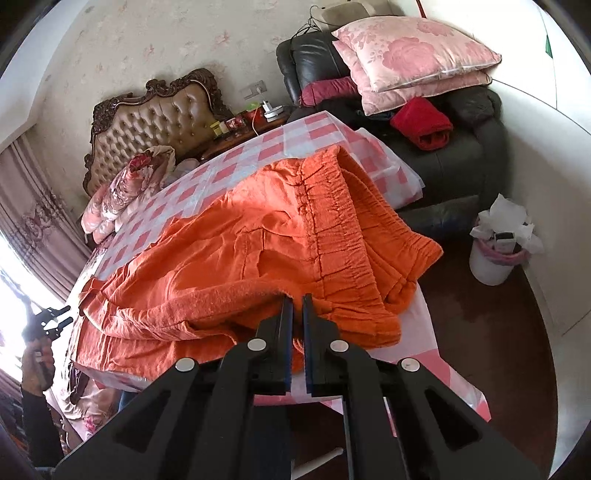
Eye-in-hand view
how far the spot at (112, 192) from the spot at (133, 297)
Give it in centimeters. Answer: 148.0 cm
How far from the camera would you say the spot at (229, 132) is (centimeters)? Answer: 132.4 cm
Need depth of the spot at (344, 247) from the camera. Give it in centimeters. Answer: 16.6 cm
Distance from camera to the spot at (108, 309): does it exceed 15 cm? Answer: Yes
Between the spot at (447, 252) and the spot at (112, 192), which is further from where the shot was taken? Answer: The spot at (112, 192)
Can you tell how far the spot at (238, 209) is from the camera (centimeters)? Answer: 27.7 cm
depth of the spot at (133, 297)
Give it in centimeters. Answer: 26.1 cm
